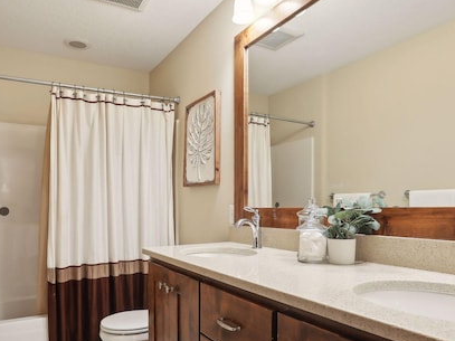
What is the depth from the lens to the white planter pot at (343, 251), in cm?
122.9
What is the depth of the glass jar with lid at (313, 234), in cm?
129.8
